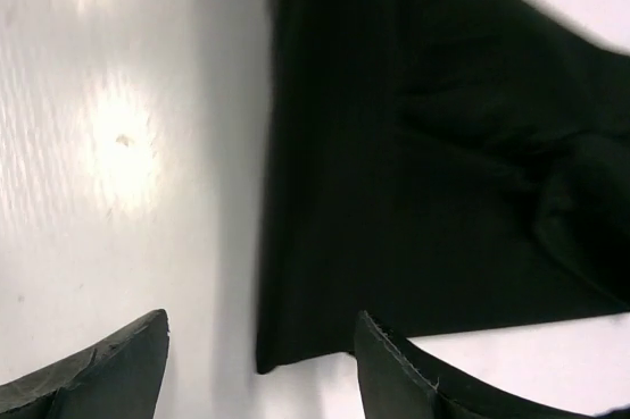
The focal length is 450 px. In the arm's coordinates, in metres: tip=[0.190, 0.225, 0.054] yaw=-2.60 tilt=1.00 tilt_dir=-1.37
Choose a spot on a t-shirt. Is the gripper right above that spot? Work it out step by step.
T-shirt: pixel (414, 200)
Spot straight below the gripper: (213, 313)
Offset right in the picture ≈ 0.112 m
Offset up in the picture ≈ 0.058 m
Picture right, in the arm's axes = (cos(yaw), sin(yaw)) = (cos(-2.60), sin(-2.60)) = (-0.857, -0.516)
Picture up, in the arm's axes = (-sin(yaw), cos(yaw)) = (0.516, -0.857)
Move = offset right * picture right + offset up * picture up = 0.112 * (-0.857, -0.516) + 0.058 * (0.516, -0.857) = (-0.066, -0.107) m
New position = tip + move = (0.190, 0.225) + (-0.066, -0.107) = (0.124, 0.118) m
Distance to move = sqrt((-0.066)^2 + (-0.107)^2) = 0.126 m
Lined up (within 0.02 m)? 0.126 >= 0.02, so no
